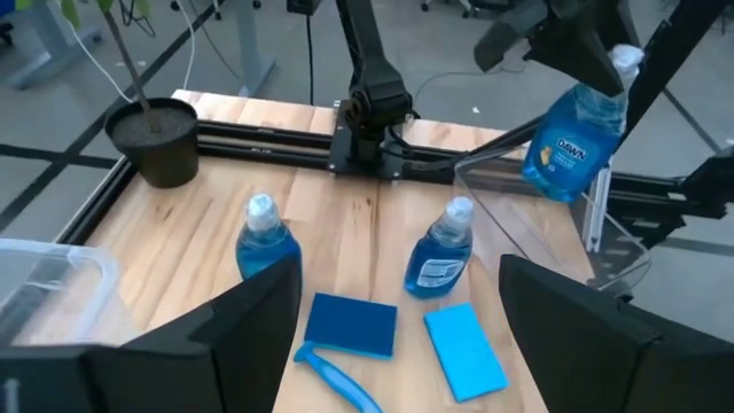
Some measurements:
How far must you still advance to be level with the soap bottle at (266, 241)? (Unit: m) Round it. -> ~0.25 m
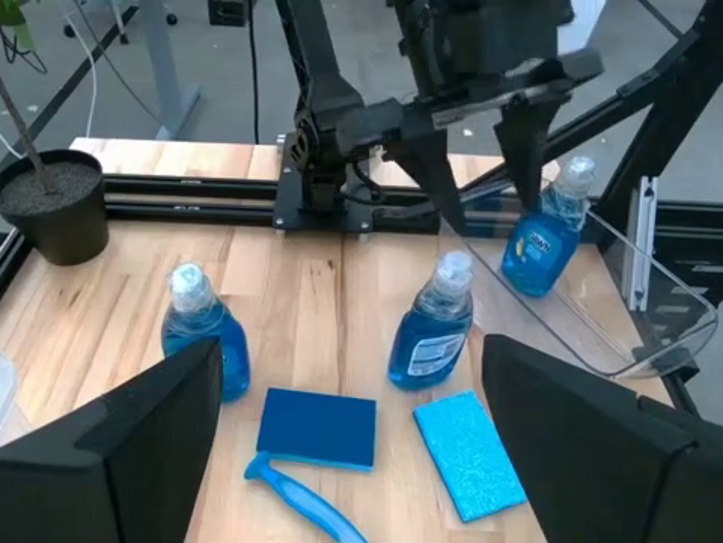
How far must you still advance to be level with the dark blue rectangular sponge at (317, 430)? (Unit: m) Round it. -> ~0.27 m
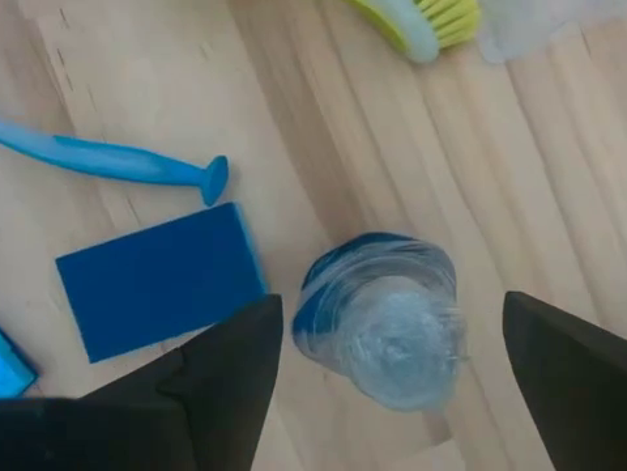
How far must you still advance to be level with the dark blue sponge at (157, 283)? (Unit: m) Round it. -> ~0.12 m
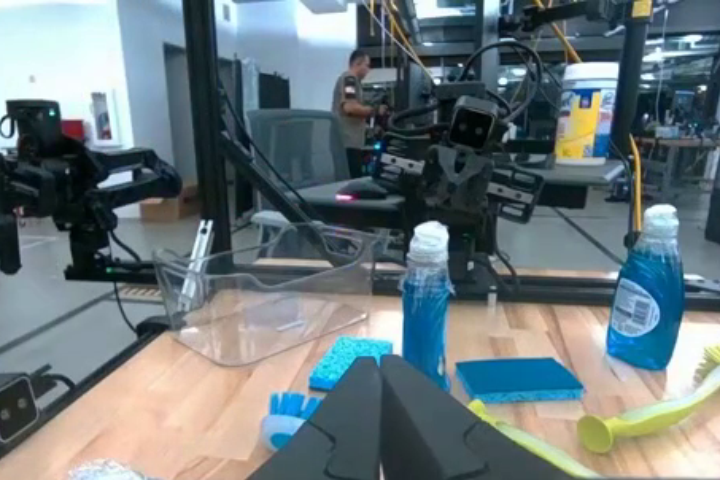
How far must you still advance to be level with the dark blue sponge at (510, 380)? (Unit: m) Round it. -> ~0.34 m
